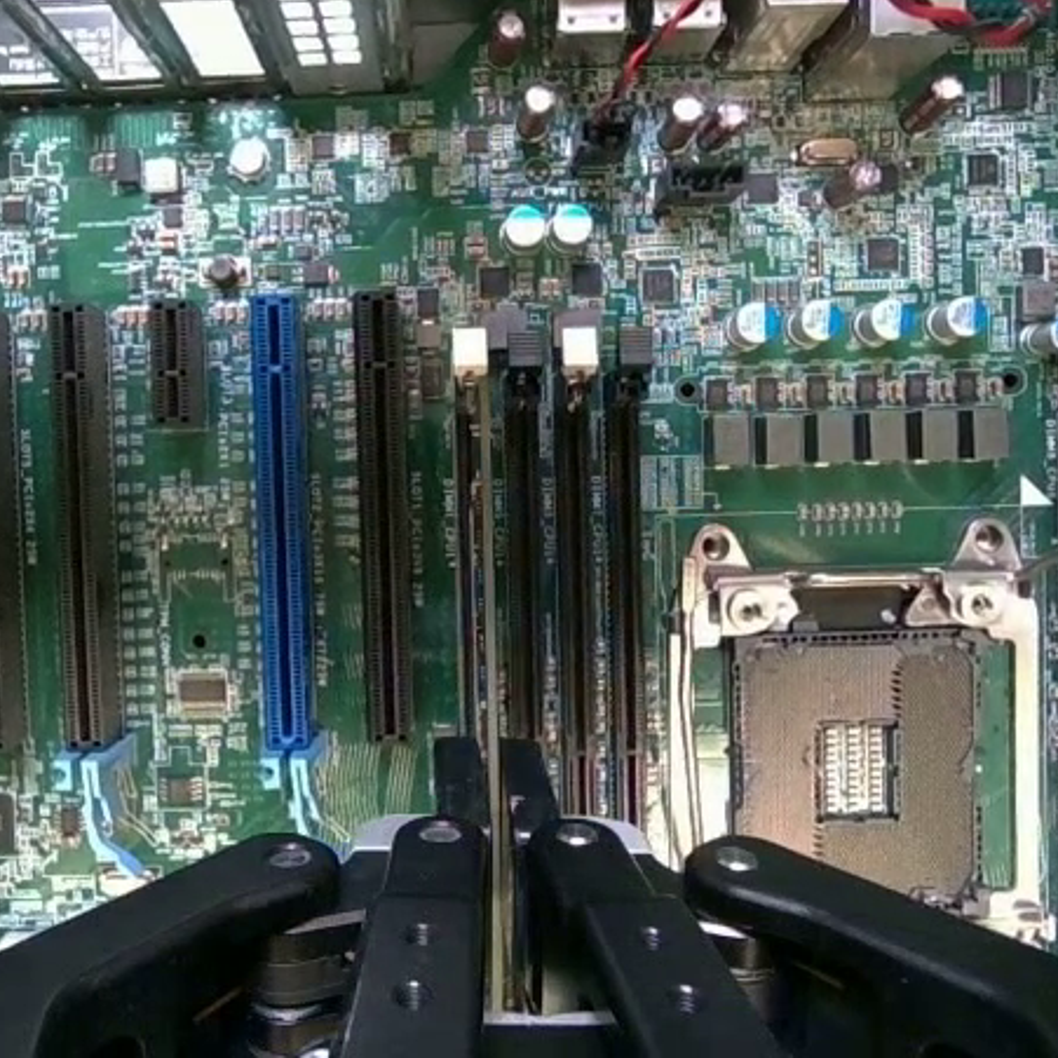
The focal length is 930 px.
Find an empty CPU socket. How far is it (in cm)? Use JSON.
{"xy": [852, 754], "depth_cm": 18.9}
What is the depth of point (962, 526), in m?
0.188
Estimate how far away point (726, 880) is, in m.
0.101
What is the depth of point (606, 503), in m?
0.188
